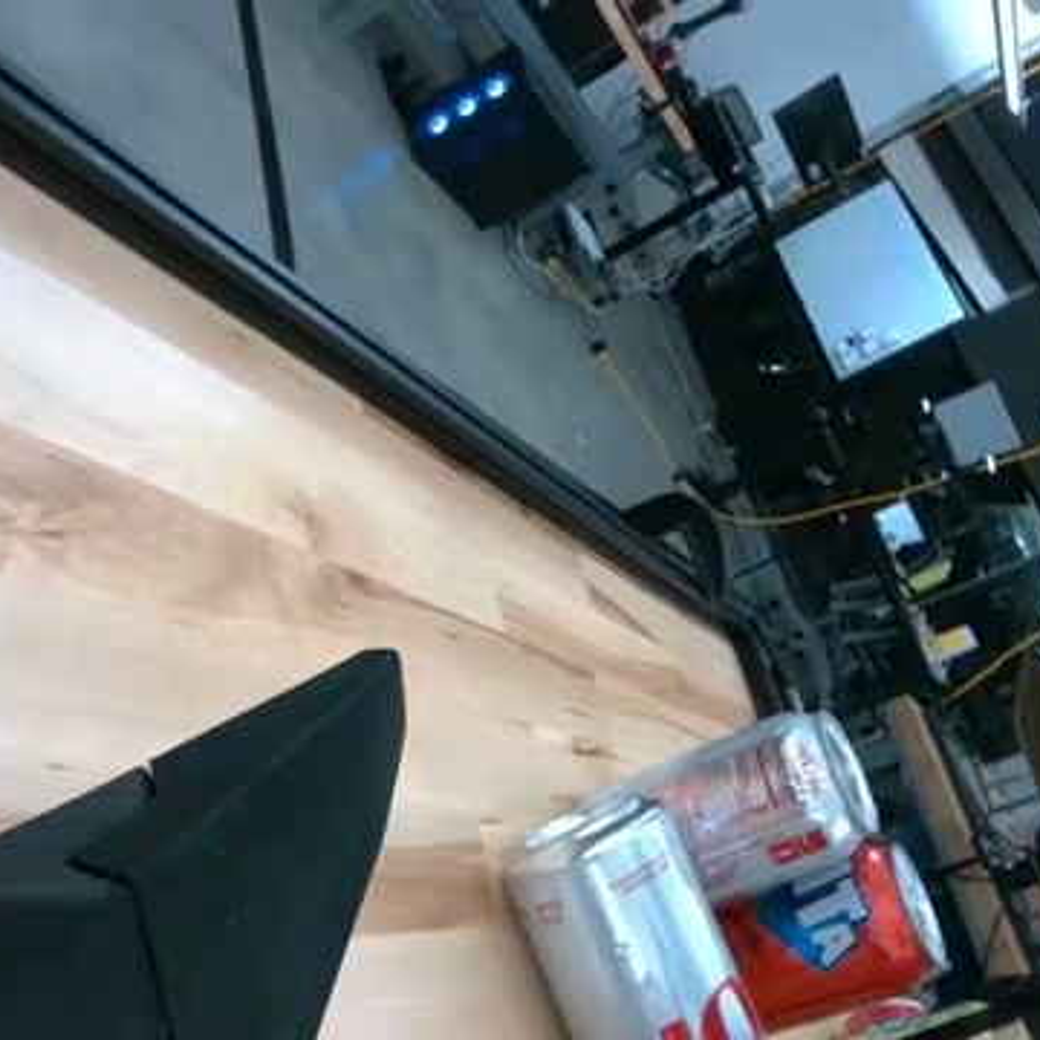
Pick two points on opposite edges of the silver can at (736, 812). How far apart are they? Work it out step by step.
Actual size ≈ 6.1 cm
Endpoints: (708, 747), (768, 887)
Size in pixels = √((768 − 708)² + (887 − 747)²) = 152 px
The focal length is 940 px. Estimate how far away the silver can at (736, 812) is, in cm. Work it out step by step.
Depth = focal length × actual size ÷ size in pixels = 940 × 6.1 ÷ 152 = 37.7 cm
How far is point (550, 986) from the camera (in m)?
0.34
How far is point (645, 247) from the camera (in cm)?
352.2
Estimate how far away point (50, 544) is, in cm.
23.4
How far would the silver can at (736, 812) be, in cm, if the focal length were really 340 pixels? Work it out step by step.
Depth = focal length × actual size ÷ size in pixels = 340 × 6.1 ÷ 152 = 13.6 cm
